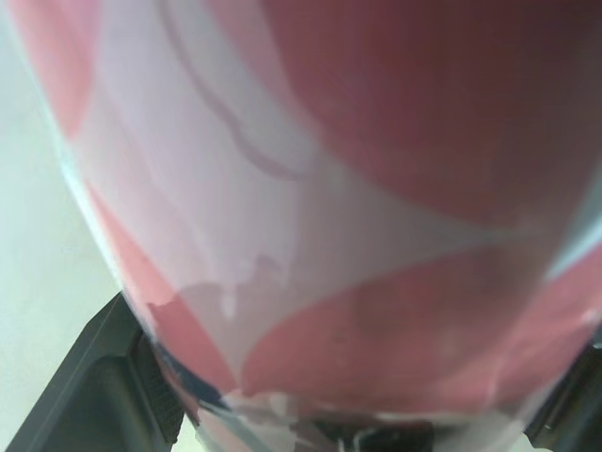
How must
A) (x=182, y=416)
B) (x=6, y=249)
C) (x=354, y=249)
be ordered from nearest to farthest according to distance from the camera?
(x=354, y=249) < (x=182, y=416) < (x=6, y=249)

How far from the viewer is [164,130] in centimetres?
6.3

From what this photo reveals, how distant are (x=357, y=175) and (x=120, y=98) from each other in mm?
48

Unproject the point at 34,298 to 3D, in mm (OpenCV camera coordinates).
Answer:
(-73, 21, 100)

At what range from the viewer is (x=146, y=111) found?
6.5 centimetres

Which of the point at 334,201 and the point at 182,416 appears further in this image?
the point at 182,416

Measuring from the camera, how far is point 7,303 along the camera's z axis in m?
0.100

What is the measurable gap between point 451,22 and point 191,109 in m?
0.040

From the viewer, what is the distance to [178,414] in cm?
7.2

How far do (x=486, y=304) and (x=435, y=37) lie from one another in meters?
0.037

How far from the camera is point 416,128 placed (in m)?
0.050

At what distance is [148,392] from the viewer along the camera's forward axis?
0.066 m

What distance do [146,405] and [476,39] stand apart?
0.078 metres

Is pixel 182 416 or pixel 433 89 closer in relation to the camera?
pixel 433 89

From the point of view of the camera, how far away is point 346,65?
0.049 meters

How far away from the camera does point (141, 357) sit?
64 mm

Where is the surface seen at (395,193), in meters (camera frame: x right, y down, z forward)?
(0.013, -0.004, 0.050)

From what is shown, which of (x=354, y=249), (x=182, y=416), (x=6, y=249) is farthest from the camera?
(x=6, y=249)

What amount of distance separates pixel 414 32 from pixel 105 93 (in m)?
0.058

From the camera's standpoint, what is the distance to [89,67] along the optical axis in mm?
71

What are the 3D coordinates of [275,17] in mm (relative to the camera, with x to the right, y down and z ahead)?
(-4, -29, 51)

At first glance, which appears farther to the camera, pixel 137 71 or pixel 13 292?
pixel 13 292
